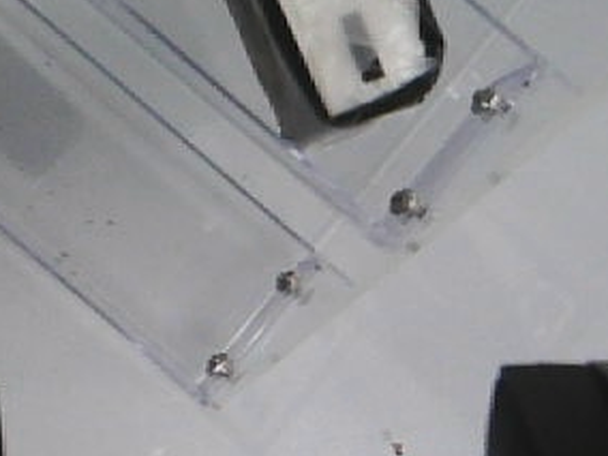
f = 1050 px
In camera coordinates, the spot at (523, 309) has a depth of 33.9 cm.
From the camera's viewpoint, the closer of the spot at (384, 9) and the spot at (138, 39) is the spot at (384, 9).
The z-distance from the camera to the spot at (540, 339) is 33.9 cm.
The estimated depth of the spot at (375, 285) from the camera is 33.0 cm.
